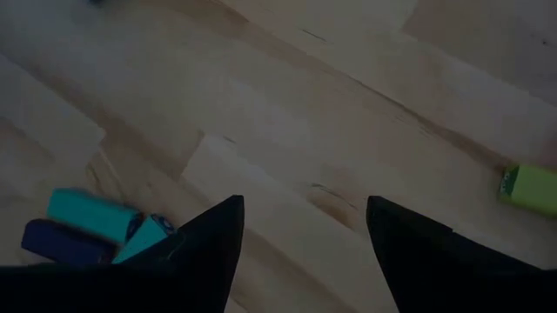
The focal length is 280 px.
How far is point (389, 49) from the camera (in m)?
0.20
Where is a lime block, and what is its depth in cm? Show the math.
Pixel: (531, 188)
Edge pixels: (526, 208), (537, 167)
Size in the image = √((537 - 526)² + (208 - 167)²) = 42 px
Physical size ≈ 2.5 cm
Distance from the camera = focal length × physical size / size in the image = 280 × 2.5 / 42 = 16.7 cm
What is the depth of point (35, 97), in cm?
25.8
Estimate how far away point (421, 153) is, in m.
0.19
